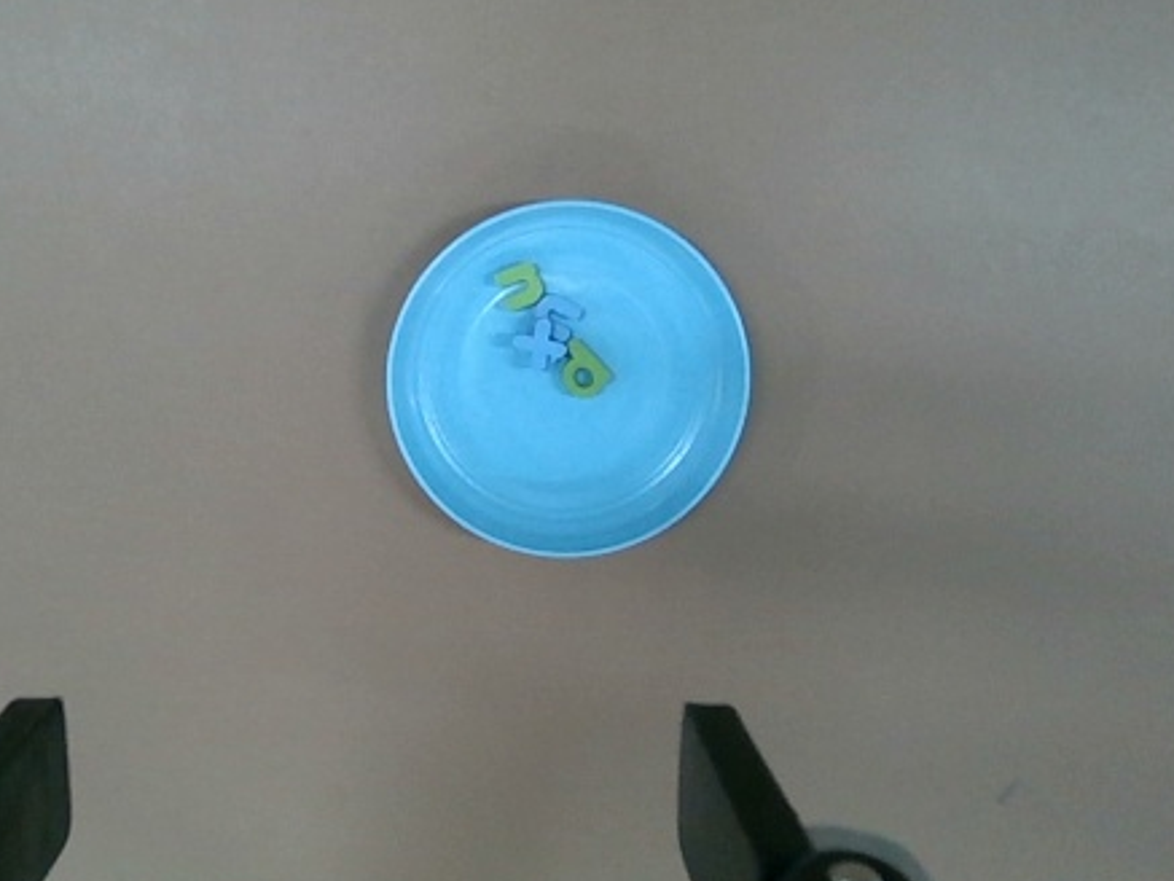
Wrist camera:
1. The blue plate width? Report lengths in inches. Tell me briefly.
Maybe 7.8 inches.
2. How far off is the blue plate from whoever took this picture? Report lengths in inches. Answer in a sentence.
It's about 23.1 inches away.
